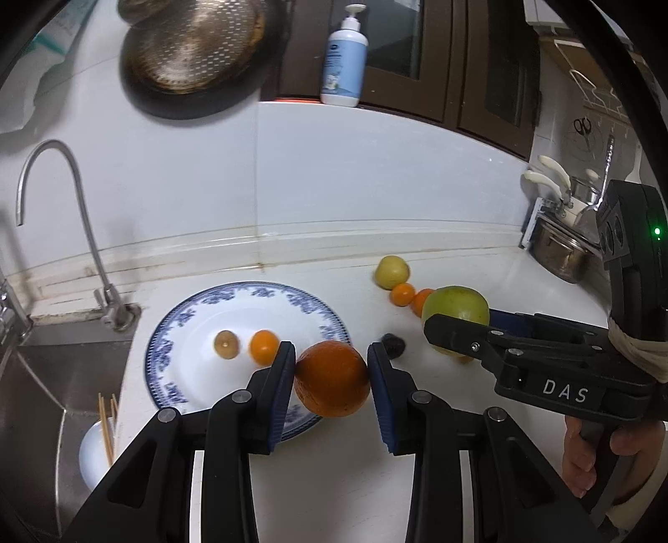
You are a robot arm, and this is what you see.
how far away is the spot at pixel (x=155, y=341) from the camera in this shot
Reply in plain English.
=> 22.5 cm, roughly.
Quick check: how far is the spot at pixel (x=375, y=115) from the spot at pixel (x=248, y=144)? Reply in plain English.
=> It comes to 18.9 cm.
The spot at pixel (x=322, y=264) from the spot at pixel (x=155, y=341), distance? Reply in plain English.
=> I'd say 27.2 cm.
I'd like the distance from the camera to the spot at pixel (x=248, y=144). Reply in plain English.
=> About 29.3 cm.
Range to the spot at pixel (x=375, y=115)? Reply in plain English.
=> About 31.9 cm from the camera.
Where along the depth axis is the spot at pixel (x=179, y=156), counting from the camera? Reply in plain English.
=> Close to 26.7 cm.
What's the front-to-back distance from the spot at pixel (x=132, y=424) to the spot at pixel (x=476, y=130), relative to the camera? Reply in plain English.
=> I'd say 28.9 cm.
